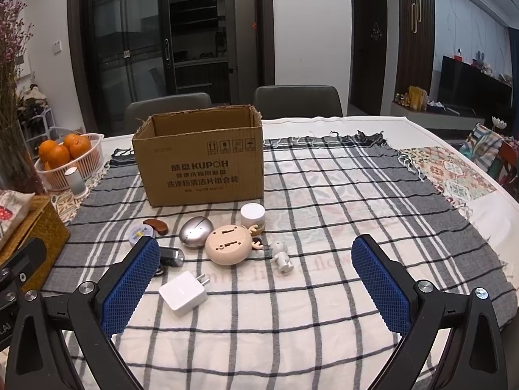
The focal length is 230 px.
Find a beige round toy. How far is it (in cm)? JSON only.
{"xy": [228, 243], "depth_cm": 32.3}
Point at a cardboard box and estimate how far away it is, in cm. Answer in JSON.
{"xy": [205, 156], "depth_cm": 39.3}
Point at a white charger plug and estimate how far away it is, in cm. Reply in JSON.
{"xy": [182, 293], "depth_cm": 26.2}
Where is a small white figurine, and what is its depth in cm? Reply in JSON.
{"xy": [279, 248], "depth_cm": 32.5}
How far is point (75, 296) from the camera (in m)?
0.06
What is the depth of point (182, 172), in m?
0.41
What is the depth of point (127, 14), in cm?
126.0
